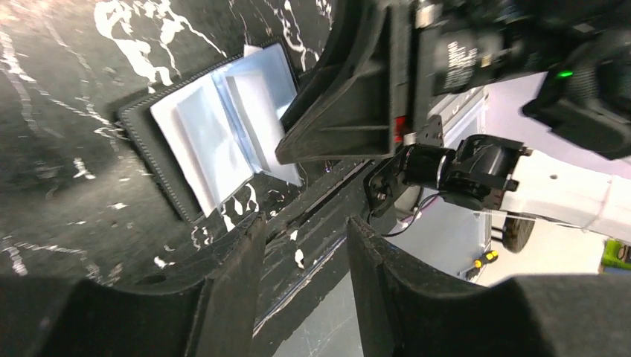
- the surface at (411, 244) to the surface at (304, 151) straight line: 40.2 cm
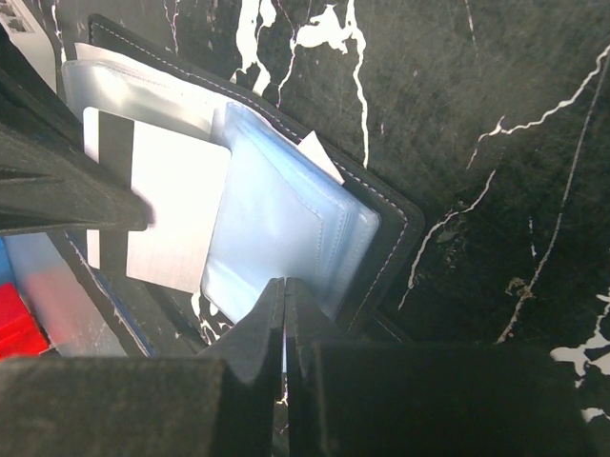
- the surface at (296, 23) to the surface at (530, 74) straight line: 6.7 cm
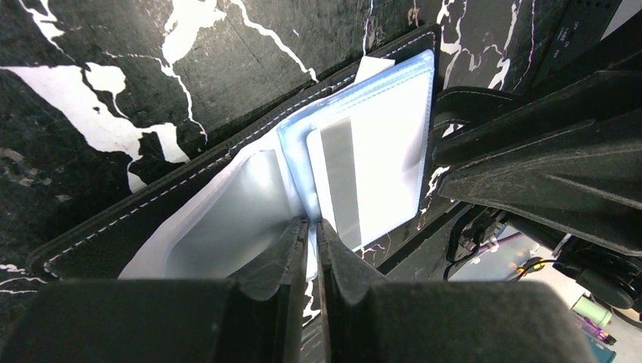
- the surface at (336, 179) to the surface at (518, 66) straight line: 15.9 cm
